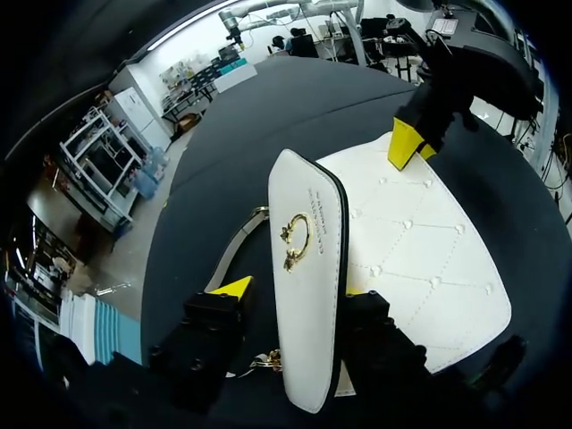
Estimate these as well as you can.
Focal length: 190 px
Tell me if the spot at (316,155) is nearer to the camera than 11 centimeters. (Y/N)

N

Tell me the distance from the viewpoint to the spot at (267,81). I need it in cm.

Depth: 77.0 centimeters.

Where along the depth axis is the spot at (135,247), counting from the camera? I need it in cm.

It's 191.0 centimeters away.

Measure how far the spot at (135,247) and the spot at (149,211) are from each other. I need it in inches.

Approximately 24.2 inches.

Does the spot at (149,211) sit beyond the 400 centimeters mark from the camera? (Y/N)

N

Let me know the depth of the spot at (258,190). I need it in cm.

I'd say 27.2 centimeters.

